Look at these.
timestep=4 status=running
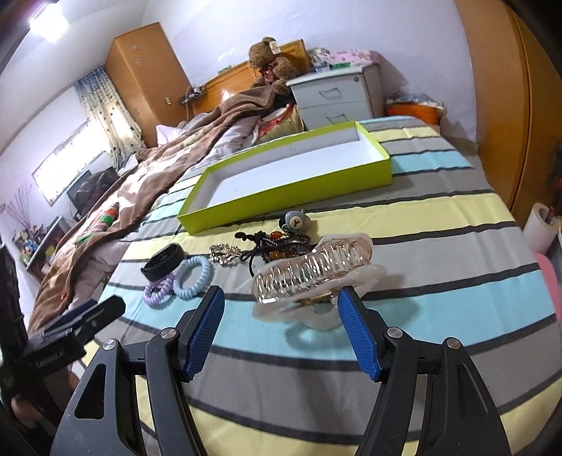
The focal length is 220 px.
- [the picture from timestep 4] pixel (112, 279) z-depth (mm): 301
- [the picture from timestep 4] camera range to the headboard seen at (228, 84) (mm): 1526
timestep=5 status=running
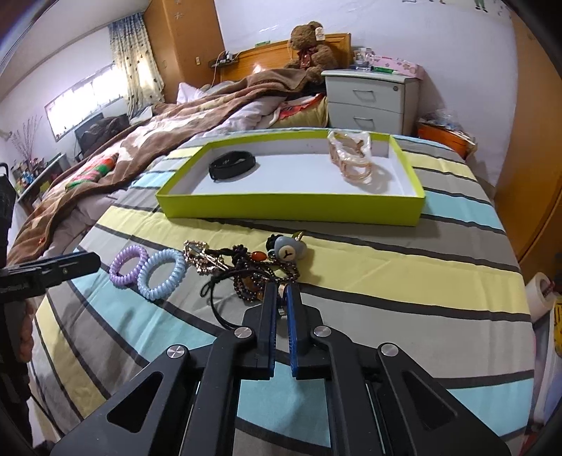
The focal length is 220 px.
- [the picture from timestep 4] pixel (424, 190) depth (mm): 192
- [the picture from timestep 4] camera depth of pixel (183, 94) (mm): 1809
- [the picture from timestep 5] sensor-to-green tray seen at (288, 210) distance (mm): 190
